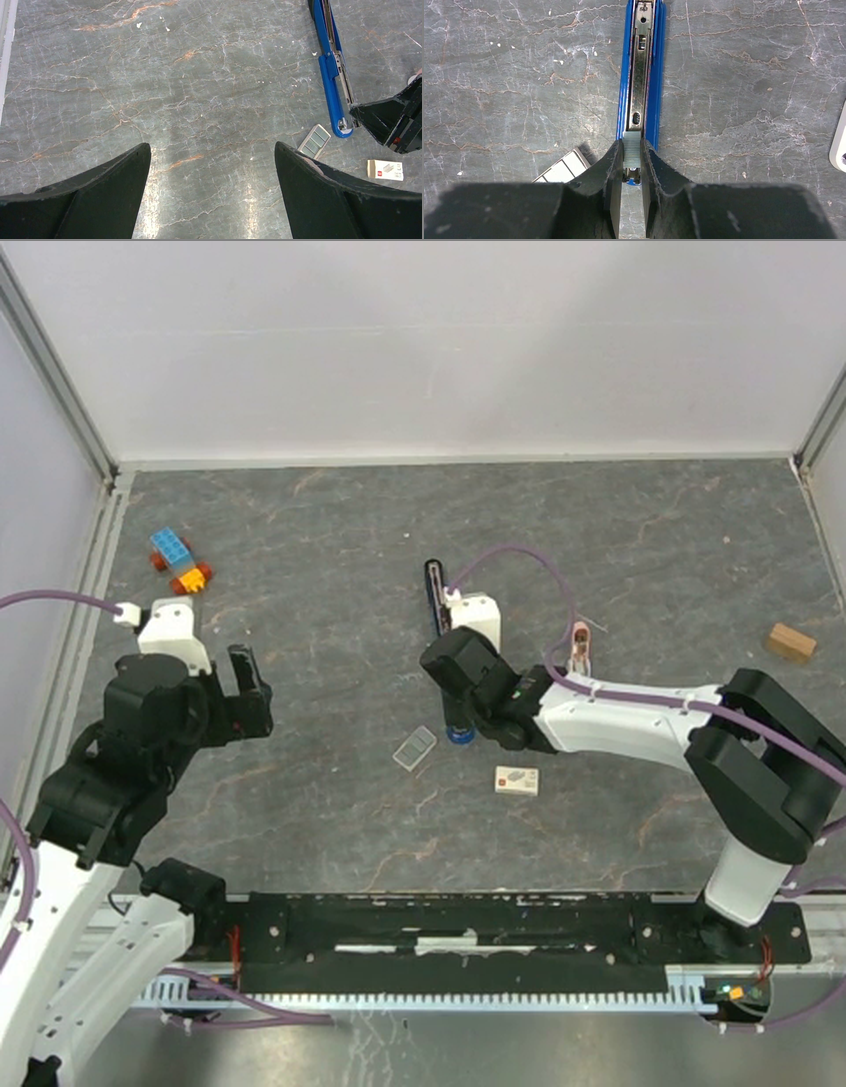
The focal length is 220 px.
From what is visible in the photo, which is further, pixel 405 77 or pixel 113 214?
pixel 405 77

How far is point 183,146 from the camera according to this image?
336mm

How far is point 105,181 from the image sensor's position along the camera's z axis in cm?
8.6

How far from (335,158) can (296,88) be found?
0.138 meters

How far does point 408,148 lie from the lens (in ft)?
0.822

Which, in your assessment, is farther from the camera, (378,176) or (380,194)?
(378,176)

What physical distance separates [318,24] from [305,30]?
2.3cm

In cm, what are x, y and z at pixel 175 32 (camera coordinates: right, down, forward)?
(-6.5, -14.7, 36.3)

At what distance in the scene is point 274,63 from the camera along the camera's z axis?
14.95 inches

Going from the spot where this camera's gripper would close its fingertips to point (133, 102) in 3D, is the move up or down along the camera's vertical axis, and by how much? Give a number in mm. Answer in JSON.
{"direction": "up", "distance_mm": 46}

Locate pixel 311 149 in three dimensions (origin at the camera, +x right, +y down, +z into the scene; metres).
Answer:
(0.164, 0.050, 0.361)

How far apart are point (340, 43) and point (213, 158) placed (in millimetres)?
298

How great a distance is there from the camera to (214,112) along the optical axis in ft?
1.153

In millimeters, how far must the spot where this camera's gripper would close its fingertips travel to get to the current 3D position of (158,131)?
203

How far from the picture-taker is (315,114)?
37.6cm

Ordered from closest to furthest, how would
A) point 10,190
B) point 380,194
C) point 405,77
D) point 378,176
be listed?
point 380,194 → point 10,190 → point 378,176 → point 405,77

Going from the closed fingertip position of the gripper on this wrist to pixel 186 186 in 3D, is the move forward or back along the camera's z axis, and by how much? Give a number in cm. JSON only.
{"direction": "forward", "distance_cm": 17.9}

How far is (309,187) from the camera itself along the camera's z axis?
9.5cm

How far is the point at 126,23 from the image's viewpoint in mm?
353

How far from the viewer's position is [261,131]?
0.357 meters

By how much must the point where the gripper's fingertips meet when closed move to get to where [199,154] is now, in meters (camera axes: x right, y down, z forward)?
(-0.021, 0.035, 0.189)

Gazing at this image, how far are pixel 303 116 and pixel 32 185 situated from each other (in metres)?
0.428

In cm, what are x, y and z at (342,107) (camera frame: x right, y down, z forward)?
(21.9, -2.2, 36.6)

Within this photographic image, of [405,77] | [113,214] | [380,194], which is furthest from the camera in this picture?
[405,77]

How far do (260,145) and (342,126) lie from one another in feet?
0.493

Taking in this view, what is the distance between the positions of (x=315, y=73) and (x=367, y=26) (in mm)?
160

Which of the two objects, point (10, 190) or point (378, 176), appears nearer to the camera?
point (10, 190)
